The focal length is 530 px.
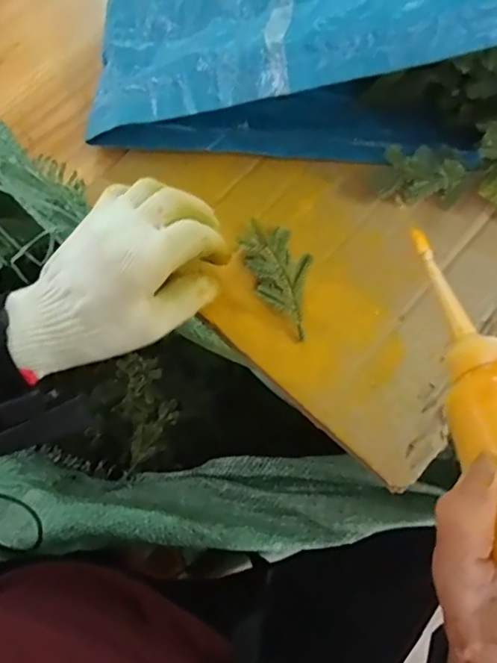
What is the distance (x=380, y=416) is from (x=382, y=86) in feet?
0.818

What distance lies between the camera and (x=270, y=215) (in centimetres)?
38.9

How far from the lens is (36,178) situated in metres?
0.378

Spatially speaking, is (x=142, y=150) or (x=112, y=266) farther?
(x=142, y=150)

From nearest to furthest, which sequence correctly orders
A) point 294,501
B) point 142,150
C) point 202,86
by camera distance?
point 202,86 → point 142,150 → point 294,501

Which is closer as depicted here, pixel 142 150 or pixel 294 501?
pixel 142 150

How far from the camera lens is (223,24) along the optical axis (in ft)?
1.213

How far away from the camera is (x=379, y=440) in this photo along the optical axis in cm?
34.4

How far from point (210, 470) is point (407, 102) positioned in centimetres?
36.8

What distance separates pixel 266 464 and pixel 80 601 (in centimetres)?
18.8

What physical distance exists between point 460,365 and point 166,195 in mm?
188

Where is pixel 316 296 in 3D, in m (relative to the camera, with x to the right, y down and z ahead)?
(0.048, -0.025, 0.373)

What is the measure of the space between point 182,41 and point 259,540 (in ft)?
1.288

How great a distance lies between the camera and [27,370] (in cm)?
30.7

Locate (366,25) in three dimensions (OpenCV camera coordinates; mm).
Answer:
(68, -178, 309)

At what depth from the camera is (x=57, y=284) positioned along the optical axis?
0.306 m

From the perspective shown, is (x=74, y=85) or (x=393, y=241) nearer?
(x=393, y=241)

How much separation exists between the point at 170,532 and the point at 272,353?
0.196 metres

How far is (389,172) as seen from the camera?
385 mm

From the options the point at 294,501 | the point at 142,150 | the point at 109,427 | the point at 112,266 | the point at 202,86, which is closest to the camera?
the point at 112,266

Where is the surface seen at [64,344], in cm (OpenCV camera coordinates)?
(-10.5, 0.7, 30.3)

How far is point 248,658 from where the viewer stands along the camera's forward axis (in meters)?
0.432

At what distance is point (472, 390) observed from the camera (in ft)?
0.791
